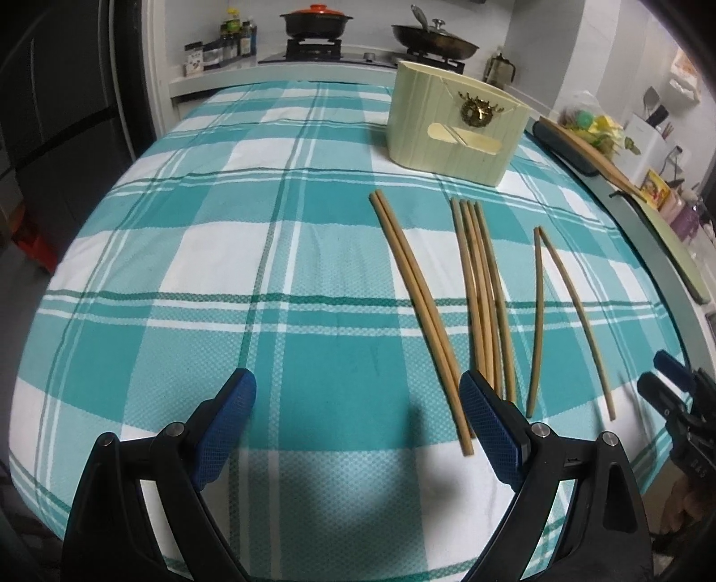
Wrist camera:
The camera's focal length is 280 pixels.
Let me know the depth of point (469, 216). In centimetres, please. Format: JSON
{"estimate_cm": 25.2}
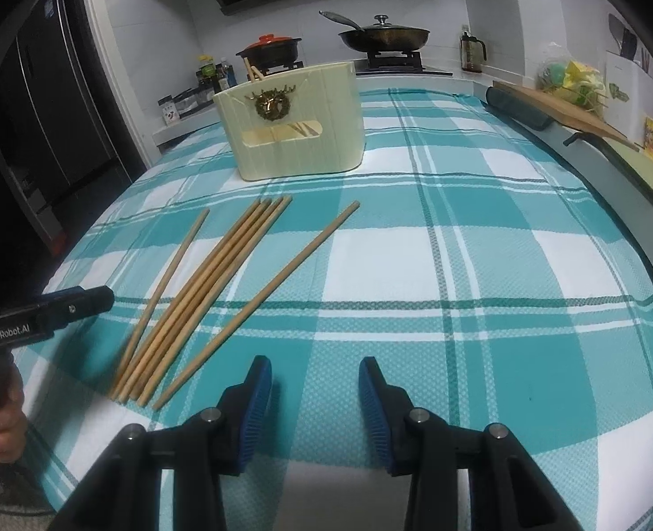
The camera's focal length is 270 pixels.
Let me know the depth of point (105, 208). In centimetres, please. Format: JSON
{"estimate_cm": 90.9}
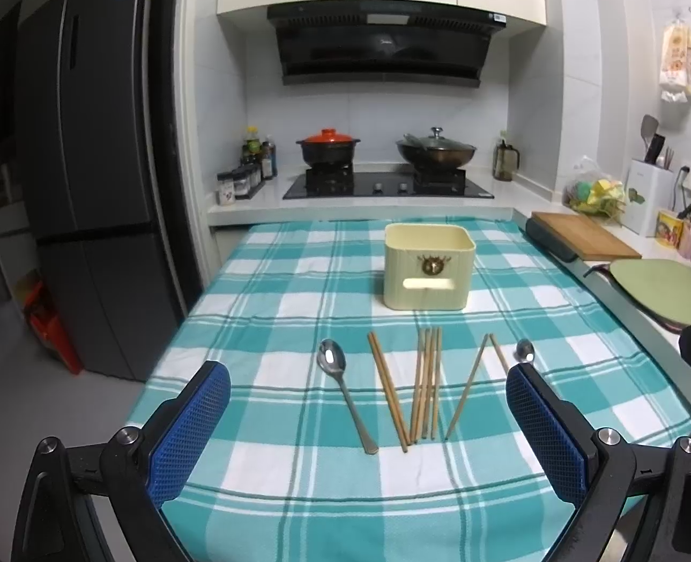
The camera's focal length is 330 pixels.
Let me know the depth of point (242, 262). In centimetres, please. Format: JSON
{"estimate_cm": 80.2}
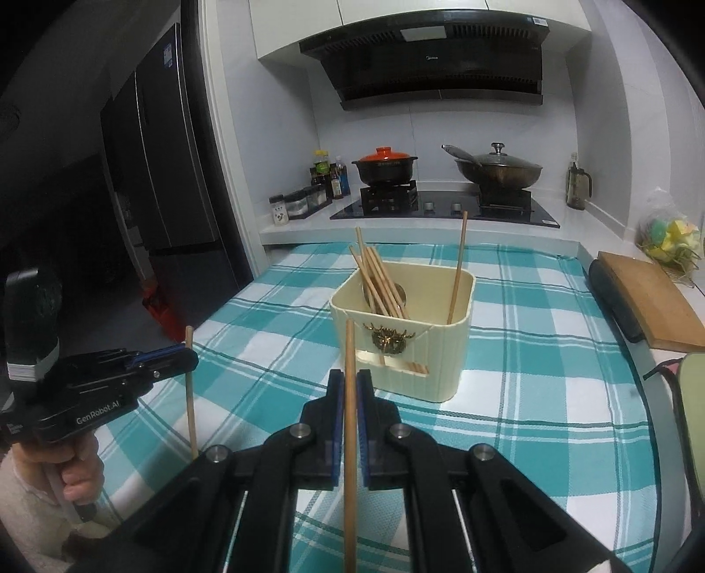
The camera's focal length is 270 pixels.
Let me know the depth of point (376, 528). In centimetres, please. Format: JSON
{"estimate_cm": 19.3}
